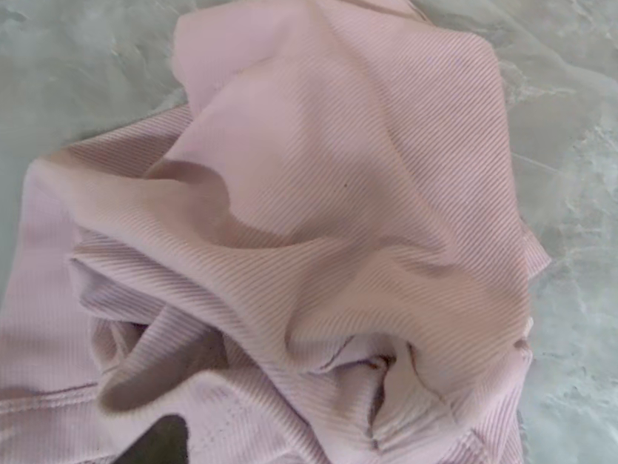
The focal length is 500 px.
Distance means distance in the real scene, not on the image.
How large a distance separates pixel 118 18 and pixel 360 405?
21.9 cm

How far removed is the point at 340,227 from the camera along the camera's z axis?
0.182 metres

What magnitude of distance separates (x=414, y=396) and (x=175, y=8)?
22.1 cm

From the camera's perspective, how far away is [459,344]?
15.3cm

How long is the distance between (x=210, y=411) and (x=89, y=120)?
14.9 centimetres

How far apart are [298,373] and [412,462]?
44 millimetres

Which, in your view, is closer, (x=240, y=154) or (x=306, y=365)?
(x=306, y=365)

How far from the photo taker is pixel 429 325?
0.514 feet

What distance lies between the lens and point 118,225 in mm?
184

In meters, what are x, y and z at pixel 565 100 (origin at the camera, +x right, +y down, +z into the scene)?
(0.142, -0.068, 0.248)

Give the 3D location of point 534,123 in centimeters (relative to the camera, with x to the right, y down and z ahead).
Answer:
(12.1, -5.4, 24.6)

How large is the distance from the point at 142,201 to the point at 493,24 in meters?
0.203

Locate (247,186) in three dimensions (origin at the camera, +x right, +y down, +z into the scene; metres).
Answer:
(-0.020, -0.017, 0.189)

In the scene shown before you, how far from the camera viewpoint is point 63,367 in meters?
0.233

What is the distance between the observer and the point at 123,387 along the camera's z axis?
0.611 ft

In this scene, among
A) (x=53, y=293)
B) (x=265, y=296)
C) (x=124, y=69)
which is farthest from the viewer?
(x=124, y=69)

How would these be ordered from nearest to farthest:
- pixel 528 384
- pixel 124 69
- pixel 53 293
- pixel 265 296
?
1. pixel 265 296
2. pixel 528 384
3. pixel 53 293
4. pixel 124 69

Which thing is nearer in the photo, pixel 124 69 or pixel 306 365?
pixel 306 365

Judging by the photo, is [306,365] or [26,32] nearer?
[306,365]

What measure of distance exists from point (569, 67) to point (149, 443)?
26.2 cm

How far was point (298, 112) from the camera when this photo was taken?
18.4 cm

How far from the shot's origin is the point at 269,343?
0.165 metres

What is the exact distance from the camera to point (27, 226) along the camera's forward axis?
0.248 metres
